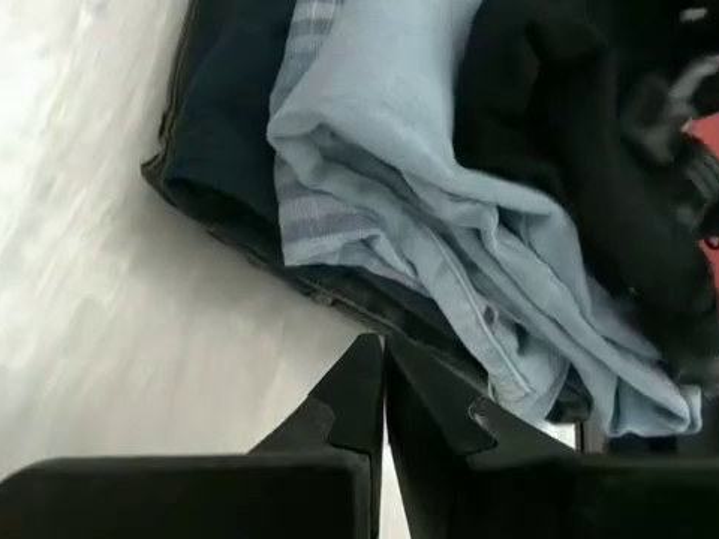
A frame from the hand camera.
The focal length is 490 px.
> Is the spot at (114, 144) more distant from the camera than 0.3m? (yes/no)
no
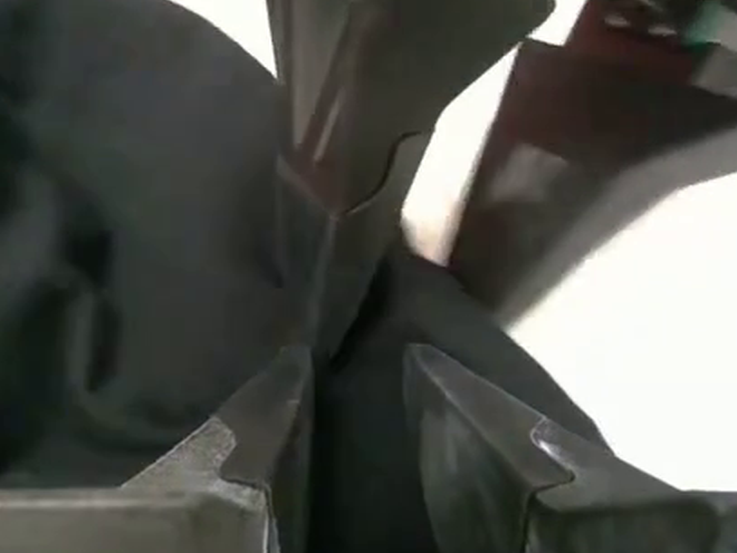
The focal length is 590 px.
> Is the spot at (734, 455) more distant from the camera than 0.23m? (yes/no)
no
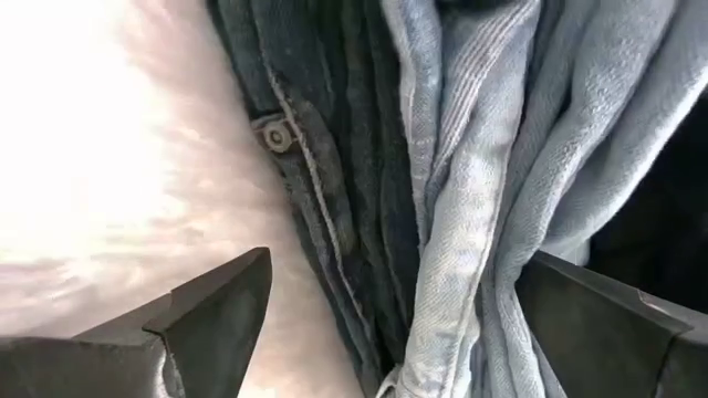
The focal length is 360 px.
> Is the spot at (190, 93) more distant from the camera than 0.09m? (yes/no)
yes
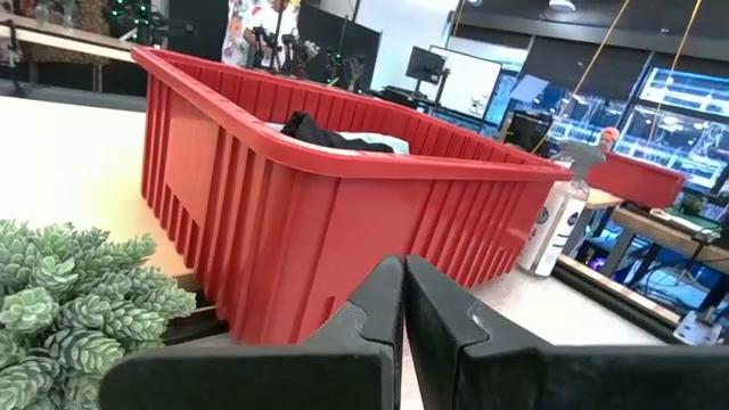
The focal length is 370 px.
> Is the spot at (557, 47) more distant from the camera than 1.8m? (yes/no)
yes
